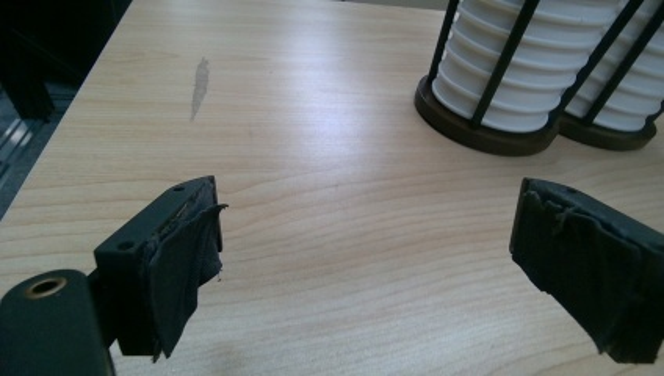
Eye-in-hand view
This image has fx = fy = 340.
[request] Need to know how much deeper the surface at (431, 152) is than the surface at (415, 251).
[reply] 6cm.
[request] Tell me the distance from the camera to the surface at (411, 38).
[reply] 39cm.
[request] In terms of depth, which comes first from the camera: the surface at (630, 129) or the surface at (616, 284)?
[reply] The surface at (616, 284).
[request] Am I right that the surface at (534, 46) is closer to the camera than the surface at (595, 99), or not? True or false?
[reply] True.
